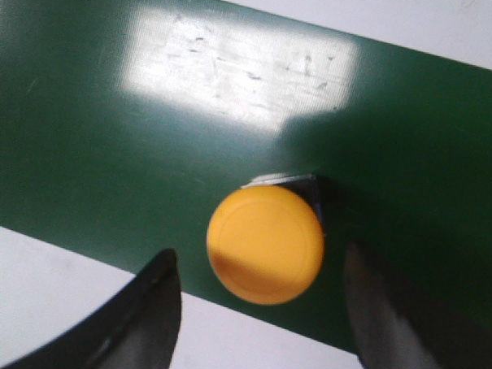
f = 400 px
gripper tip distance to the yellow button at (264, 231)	1.3 cm
